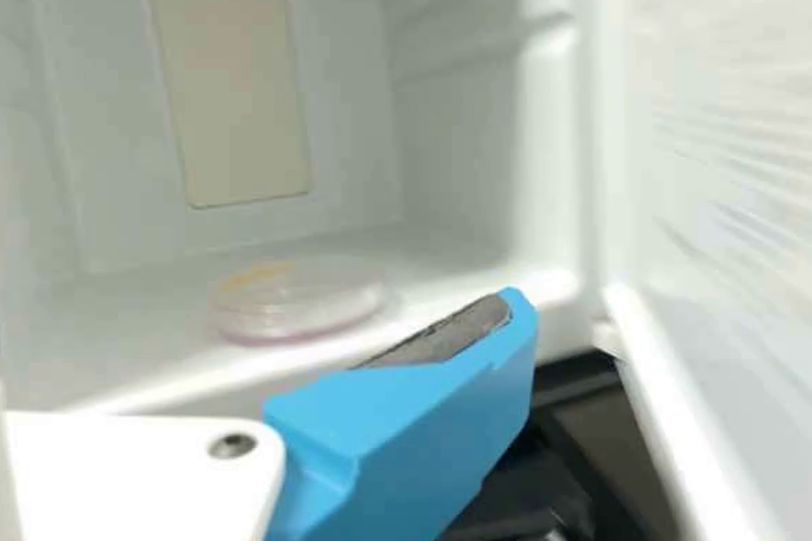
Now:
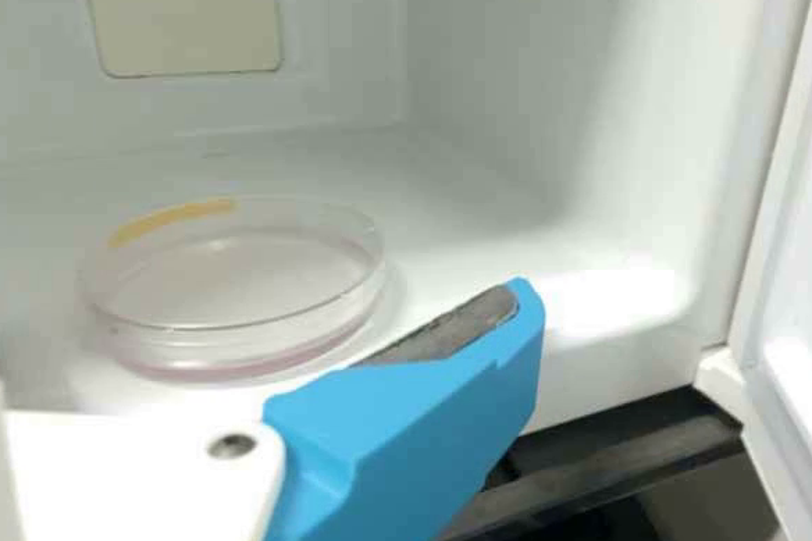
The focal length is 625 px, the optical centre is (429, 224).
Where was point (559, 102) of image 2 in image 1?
[492, 182]
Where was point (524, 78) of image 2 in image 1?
[471, 172]
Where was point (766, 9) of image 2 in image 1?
[574, 106]
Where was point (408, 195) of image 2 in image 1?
[402, 259]
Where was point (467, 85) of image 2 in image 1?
[439, 185]
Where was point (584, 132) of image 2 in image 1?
[508, 197]
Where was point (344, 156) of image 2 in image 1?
[358, 244]
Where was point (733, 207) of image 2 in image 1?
[588, 221]
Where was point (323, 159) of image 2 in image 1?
[343, 247]
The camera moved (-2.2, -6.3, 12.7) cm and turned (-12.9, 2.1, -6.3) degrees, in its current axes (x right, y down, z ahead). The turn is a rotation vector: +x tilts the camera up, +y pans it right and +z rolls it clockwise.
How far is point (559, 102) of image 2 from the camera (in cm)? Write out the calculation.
In image 1: (492, 182)
Lens distortion: small
Corrected for the turn = (492, 182) rotated by (12.9, -2.1, 6.3) degrees = (483, 43)
Disparity in x = 483 - 559 = -76 px
Pixels from centre = 483 - 429 = 54 px
Depth = (focal length * move right - pixels from centre * move ahead) / disparity = (625 * (-2.2) - 54 * 12.7) / (-76) = (-1375 - 685.8) / (-76) = -2060.8 / (-76) = 27.1 cm
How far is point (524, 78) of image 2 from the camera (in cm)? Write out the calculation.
In image 1: (471, 172)
Lens distortion: small
Corrected for the turn = (471, 172) rotated by (12.9, -2.1, 6.3) degrees = (463, 30)
Disparity in x = 463 - 524 = -61 px
Pixels from centre = 463 - 429 = 34 px
Depth = (focal length * move right - pixels from centre * move ahead) / disparity = (625 * (-2.2) - 34 * 12.7) / (-61) = (-1375 - 431.8) / (-61) = -1806.8 / (-61) = 29.6 cm
